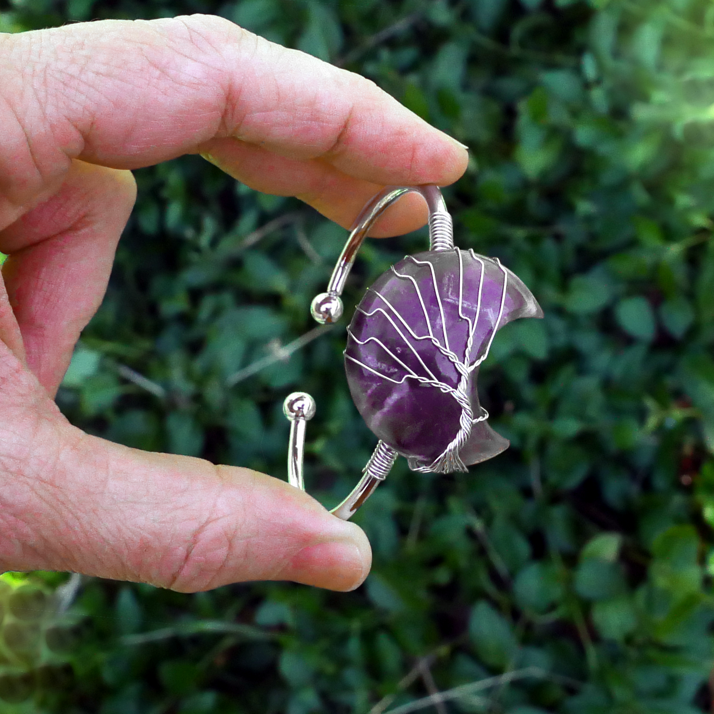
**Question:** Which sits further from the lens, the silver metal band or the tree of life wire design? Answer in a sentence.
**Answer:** In terms of distance to the camera, between the tree of life wire design and the silver metal band the larger belongs to the silver metal band.

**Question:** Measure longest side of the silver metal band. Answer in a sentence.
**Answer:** Based on the photo, the length of the silver metal band is estimated at 0.069m.

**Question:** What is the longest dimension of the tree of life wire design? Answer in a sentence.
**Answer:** From one end to the other, the tree of life wire design is roughly 0.039m.

